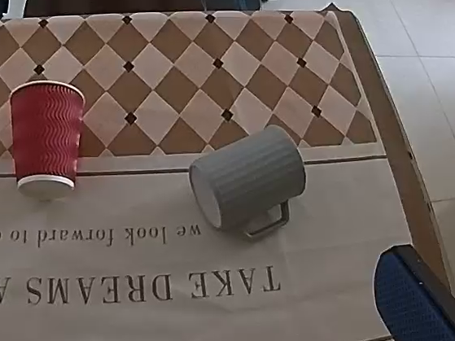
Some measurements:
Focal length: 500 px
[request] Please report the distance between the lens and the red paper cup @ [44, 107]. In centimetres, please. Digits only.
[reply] 54.2
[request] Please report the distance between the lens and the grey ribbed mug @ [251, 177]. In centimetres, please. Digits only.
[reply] 50.1
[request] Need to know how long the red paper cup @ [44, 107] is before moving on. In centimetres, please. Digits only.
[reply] 13.2
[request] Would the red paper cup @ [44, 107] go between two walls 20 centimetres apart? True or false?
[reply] True.
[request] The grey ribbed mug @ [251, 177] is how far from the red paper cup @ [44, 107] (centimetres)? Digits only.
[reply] 23.6
